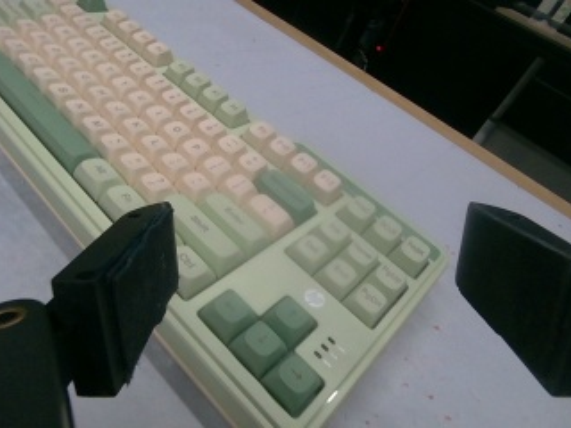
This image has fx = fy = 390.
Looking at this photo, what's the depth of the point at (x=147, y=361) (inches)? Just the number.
6.5
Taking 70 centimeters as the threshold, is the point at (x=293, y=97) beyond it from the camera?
No.
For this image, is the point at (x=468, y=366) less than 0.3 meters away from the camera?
Yes.
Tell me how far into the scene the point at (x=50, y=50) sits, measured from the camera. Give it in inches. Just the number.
10.2
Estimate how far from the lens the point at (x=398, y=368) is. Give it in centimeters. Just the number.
20.2
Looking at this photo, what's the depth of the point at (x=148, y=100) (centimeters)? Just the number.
24.9
